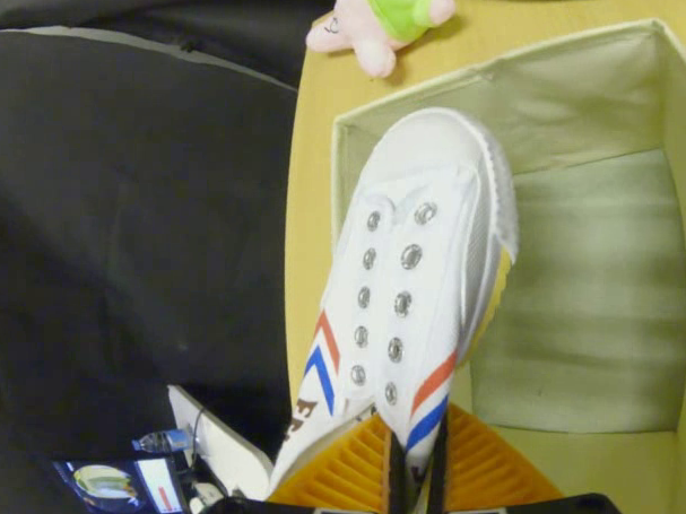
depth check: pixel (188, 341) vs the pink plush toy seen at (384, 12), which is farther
pixel (188, 341)
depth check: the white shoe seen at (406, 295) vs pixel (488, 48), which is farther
pixel (488, 48)
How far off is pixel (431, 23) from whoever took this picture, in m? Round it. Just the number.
0.33
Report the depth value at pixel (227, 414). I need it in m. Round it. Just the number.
0.85
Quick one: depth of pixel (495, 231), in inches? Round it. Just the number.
4
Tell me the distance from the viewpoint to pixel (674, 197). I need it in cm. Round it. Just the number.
18
